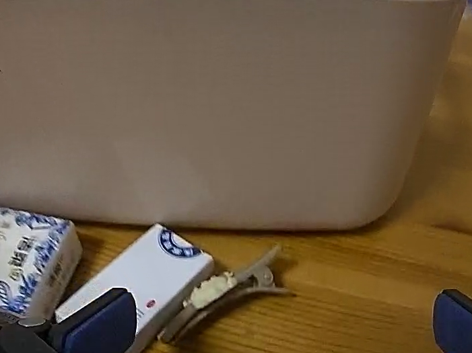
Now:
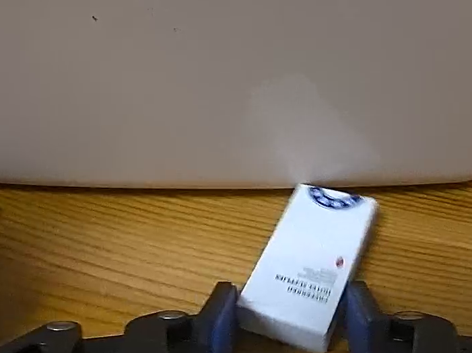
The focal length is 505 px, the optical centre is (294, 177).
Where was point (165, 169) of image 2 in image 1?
[71, 202]
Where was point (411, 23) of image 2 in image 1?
[265, 85]
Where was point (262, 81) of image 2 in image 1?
[141, 132]
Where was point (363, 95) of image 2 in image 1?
[231, 148]
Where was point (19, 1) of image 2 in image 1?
out of view
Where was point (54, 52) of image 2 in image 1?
out of view
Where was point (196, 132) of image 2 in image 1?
[93, 173]
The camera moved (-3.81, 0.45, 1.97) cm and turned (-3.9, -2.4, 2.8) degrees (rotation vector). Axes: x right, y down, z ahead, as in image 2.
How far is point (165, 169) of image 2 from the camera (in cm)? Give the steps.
Match in image 1: (71, 202)
Lens distortion: too large to triangulate
Estimated depth ≈ 18.5 cm
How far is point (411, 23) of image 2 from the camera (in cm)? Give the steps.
Match in image 1: (265, 85)
Lens distortion: too large to triangulate
Estimated depth ≈ 13.8 cm
